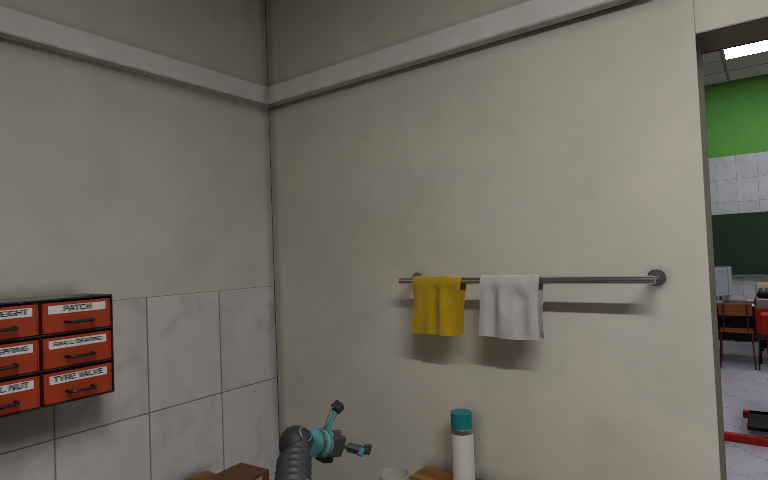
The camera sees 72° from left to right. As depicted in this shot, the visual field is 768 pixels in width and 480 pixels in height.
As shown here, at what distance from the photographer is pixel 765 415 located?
4553 mm

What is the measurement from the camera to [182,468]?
1.75m

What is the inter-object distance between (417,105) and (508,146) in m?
0.36

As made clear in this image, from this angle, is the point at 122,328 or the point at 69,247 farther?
the point at 122,328

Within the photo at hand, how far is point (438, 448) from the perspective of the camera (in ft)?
5.46

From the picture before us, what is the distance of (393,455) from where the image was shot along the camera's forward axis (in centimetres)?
176.8

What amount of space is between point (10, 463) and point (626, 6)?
1.98 meters

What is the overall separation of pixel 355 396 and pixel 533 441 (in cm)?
65.1

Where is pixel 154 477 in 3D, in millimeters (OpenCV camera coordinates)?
(-734, 759, 1675)

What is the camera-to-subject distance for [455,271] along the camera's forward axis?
64.13 inches

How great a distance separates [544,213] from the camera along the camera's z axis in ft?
4.80

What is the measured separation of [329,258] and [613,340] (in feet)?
3.30

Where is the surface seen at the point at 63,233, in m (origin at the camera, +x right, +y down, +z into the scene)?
(-0.915, -0.019, 1.495)

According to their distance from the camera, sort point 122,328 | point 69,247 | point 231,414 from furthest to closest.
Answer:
point 231,414 > point 122,328 > point 69,247

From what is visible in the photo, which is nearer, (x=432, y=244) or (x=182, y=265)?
(x=432, y=244)

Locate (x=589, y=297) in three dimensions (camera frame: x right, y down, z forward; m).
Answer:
(0.546, 0.153, 1.391)

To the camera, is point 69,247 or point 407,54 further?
point 407,54

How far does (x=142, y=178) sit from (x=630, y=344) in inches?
60.02

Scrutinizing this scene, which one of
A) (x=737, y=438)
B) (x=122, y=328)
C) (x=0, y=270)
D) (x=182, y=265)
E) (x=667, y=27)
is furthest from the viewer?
(x=737, y=438)

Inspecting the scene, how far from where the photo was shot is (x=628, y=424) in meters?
1.33

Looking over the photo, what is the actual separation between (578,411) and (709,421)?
0.30 meters

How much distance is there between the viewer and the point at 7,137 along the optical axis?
139.6 centimetres

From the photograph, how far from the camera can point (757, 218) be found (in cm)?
812.7
